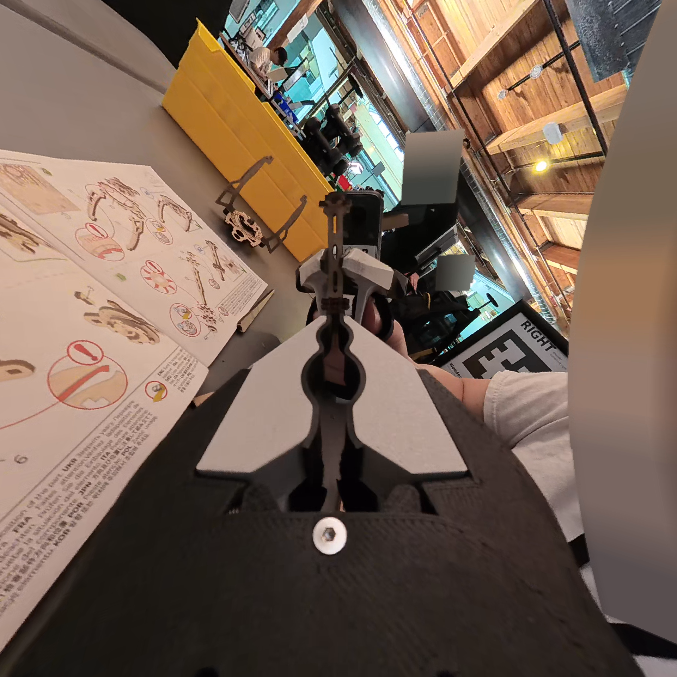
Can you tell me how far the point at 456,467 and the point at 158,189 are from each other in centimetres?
29.5

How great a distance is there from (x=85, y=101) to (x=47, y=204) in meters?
0.164

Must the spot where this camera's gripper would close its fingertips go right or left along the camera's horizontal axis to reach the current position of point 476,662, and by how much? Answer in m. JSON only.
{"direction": "right", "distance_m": 0.019}

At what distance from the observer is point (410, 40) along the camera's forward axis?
4.463m

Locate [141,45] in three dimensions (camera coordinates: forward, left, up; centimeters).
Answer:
(46.7, 32.4, 48.1)

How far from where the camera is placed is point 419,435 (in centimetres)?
7.2

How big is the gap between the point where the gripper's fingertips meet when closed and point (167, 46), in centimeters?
104.8

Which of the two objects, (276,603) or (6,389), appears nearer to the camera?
(276,603)

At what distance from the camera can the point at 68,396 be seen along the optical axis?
3.69 inches

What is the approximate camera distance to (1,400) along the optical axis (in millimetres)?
82

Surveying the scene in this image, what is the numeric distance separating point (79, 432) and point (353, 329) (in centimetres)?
9.9

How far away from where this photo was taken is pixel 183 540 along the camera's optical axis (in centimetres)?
5.0

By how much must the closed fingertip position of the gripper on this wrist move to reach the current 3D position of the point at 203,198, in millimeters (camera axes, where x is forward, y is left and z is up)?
(151, 144, 135)

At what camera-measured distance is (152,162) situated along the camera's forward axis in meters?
0.262

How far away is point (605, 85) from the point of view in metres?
2.782

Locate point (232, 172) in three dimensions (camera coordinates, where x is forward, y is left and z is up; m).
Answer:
(0.396, 0.148, 0.232)

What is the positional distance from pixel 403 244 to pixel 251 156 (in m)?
1.546

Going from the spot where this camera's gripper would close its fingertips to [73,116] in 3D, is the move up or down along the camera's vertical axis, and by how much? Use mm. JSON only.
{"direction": "up", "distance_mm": 148}

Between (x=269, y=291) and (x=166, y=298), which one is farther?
(x=269, y=291)

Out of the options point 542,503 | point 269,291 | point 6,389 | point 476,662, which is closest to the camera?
point 476,662

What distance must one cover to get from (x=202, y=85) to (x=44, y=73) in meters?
0.189

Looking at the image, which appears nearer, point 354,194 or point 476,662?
point 476,662

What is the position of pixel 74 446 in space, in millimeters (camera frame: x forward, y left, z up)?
(88, 82, -34)

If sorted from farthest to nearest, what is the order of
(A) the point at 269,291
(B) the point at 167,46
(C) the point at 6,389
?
(B) the point at 167,46, (A) the point at 269,291, (C) the point at 6,389

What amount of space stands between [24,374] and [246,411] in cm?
7.3

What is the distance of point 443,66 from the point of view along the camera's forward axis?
4708 mm

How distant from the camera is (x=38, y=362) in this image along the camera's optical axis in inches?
3.63
